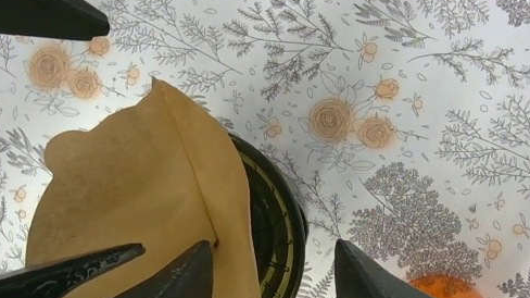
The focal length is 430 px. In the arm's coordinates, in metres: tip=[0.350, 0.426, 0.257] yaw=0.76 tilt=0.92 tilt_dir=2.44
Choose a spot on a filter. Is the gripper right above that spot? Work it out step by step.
Filter: pixel (130, 214)
Going straight down, the gripper lands at: (290, 241)
Offset right in the picture ≈ -0.060 m
Offset up in the picture ≈ 0.015 m
Picture right, in the arm's axes = (cos(yaw), sin(yaw)) = (cos(0.76), sin(0.76)) = (0.725, 0.689)
Picture up, in the arm's axes = (-sin(yaw), cos(yaw)) = (-0.689, 0.725)
Move = offset right × picture right + offset up × picture up = -0.060 × (0.725, 0.689) + 0.015 × (-0.689, 0.725) = (-0.054, -0.030) m
New position = tip + move = (0.350, 0.426) + (-0.054, -0.030) = (0.296, 0.396) m
Distance to move = √((-0.054)² + (-0.030)²) = 0.062 m
Lined up (within 0.02 m)? 0.062 ≥ 0.02, so no
